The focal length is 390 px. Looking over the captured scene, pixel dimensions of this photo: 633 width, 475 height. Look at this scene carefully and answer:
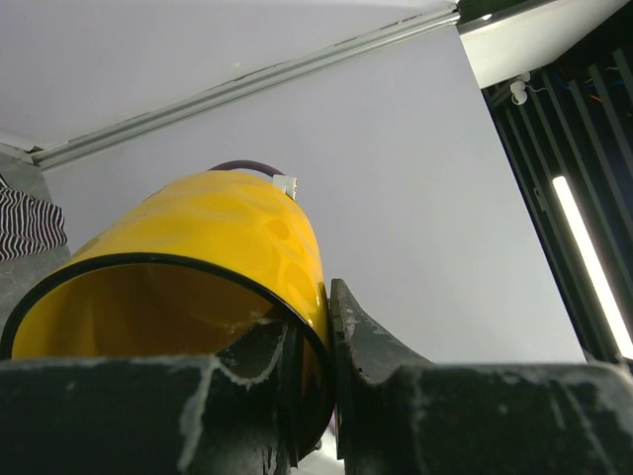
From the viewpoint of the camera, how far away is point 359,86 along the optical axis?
847mm

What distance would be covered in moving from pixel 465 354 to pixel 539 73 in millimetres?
2165

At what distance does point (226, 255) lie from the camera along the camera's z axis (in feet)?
0.315

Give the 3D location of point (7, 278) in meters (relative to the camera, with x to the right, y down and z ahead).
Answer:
(-0.480, 0.064, 0.581)

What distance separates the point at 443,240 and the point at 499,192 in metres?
0.167

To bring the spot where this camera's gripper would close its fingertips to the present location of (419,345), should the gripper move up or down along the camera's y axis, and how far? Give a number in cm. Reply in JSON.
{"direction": "down", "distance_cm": 21.3}

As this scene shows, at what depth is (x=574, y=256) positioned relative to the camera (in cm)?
235.7

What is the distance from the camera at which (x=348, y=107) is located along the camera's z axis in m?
0.844

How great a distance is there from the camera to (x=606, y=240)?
2.070 meters

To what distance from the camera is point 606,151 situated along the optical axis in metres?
1.923

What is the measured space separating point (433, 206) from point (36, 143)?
0.820 metres

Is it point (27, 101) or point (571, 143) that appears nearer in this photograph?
point (27, 101)

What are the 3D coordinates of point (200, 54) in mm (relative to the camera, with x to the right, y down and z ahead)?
(-214, -317, 668)

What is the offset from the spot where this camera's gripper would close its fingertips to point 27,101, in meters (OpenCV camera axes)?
(-0.469, -0.235, 0.459)

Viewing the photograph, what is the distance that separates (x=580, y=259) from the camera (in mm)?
2330

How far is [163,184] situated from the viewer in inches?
32.26

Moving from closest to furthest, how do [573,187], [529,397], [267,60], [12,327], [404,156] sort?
[529,397] → [12,327] → [267,60] → [404,156] → [573,187]

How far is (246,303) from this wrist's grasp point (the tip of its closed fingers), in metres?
0.036

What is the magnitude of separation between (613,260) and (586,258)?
0.123 meters

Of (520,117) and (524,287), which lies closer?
(524,287)

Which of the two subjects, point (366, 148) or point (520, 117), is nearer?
point (366, 148)

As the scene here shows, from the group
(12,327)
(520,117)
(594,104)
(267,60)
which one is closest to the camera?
(12,327)

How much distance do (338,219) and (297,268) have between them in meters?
0.718

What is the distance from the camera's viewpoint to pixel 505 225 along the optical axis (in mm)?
841

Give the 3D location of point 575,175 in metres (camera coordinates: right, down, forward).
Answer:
(1.466, -0.355, 2.217)

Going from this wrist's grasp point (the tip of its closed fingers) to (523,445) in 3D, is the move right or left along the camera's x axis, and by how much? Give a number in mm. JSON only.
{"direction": "right", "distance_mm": 18}

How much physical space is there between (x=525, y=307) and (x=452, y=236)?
222 mm
